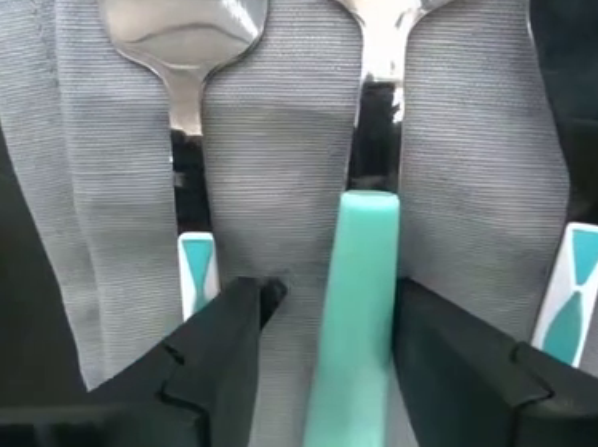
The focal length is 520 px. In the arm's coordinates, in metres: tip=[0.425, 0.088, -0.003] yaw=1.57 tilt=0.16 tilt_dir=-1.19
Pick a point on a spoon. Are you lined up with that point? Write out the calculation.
Spoon: at (365, 253)
Where the gripper would land: (336, 308)
Error right in the image ≈ 0.005 m
Error up in the image ≈ 0.018 m
Image right, in the arm's axes = (cos(yaw), sin(yaw)) = (cos(1.57), sin(1.57)) = (0.001, 1.000)
Image up, in the arm's axes = (-sin(yaw), cos(yaw)) = (-1.000, 0.001)
Move = error right * image right + error up * image up = 0.005 * (0.001, 1.000) + 0.018 * (-1.000, 0.001) = (-0.018, 0.005) m
Goal = tip + move = (0.425, 0.088) + (-0.018, 0.005) = (0.407, 0.093) m
Distance to move = sqrt((-0.018)^2 + 0.005^2) = 0.019 m
Lined up (within 0.02 m)? 0.019 < 0.02, so yes
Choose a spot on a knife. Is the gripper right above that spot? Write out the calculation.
Knife: at (581, 268)
Where the gripper would land: (336, 308)
Error right in the image ≈ 0.043 m
Error up in the image ≈ 0.016 m
Image right, in the arm's axes = (cos(yaw), sin(yaw)) = (cos(1.57), sin(1.57)) = (0.001, 1.000)
Image up, in the arm's axes = (-sin(yaw), cos(yaw)) = (-1.000, 0.001)
Move = error right * image right + error up * image up = 0.043 * (0.001, 1.000) + 0.016 * (-1.000, 0.001) = (-0.016, 0.043) m
Goal = tip + move = (0.425, 0.088) + (-0.016, 0.043) = (0.409, 0.131) m
Distance to move = sqrt((-0.016)^2 + 0.043^2) = 0.046 m
Lined up (within 0.02 m)? 0.046 >= 0.02, so no
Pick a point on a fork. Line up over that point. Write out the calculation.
Fork: at (181, 11)
Where the gripper would land: (336, 308)
Error right in the image ≈ -0.028 m
Error up in the image ≈ 0.058 m
Image right, in the arm's axes = (cos(yaw), sin(yaw)) = (cos(1.57), sin(1.57)) = (0.001, 1.000)
Image up, in the arm's axes = (-sin(yaw), cos(yaw)) = (-1.000, 0.001)
Move = error right * image right + error up * image up = -0.028 * (0.001, 1.000) + 0.058 * (-1.000, 0.001) = (-0.058, -0.028) m
Goal = tip + move = (0.425, 0.088) + (-0.058, -0.028) = (0.367, 0.060) m
Distance to move = sqrt((-0.058)^2 + (-0.028)^2) = 0.064 m
Lined up to begin with (within 0.02 m)? 0.064 >= 0.02, so no
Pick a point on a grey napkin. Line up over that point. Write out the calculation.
Grey napkin: at (275, 157)
Where the gripper would land: (336, 308)
Error right in the image ≈ -0.013 m
Error up in the image ≈ 0.033 m
Image right, in the arm's axes = (cos(yaw), sin(yaw)) = (cos(1.57), sin(1.57)) = (0.001, 1.000)
Image up, in the arm's axes = (-sin(yaw), cos(yaw)) = (-1.000, 0.001)
Move = error right * image right + error up * image up = -0.013 * (0.001, 1.000) + 0.033 * (-1.000, 0.001) = (-0.033, -0.013) m
Goal = tip + move = (0.425, 0.088) + (-0.033, -0.013) = (0.392, 0.075) m
Distance to move = sqrt((-0.033)^2 + (-0.013)^2) = 0.035 m
Lined up to begin with (within 0.02 m)? 0.035 >= 0.02, so no
